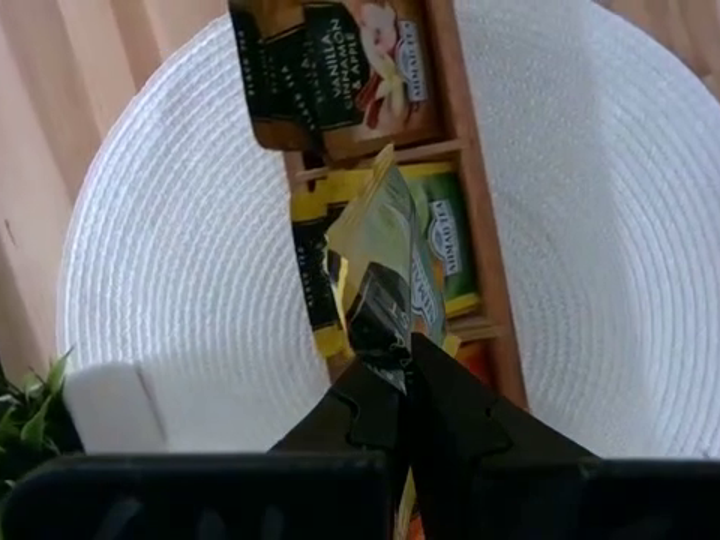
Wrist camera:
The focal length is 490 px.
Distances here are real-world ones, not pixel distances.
distance from the spot at pixel (590, 222) to the spot at pixel (24, 353) is roughly 30.6 cm
distance from the spot at pixel (143, 77) to the spot at pixel (651, 117) is roughly 25.5 cm
distance from the spot at pixel (527, 69) to the spot at pixel (621, 275) is roughly 11.0 cm
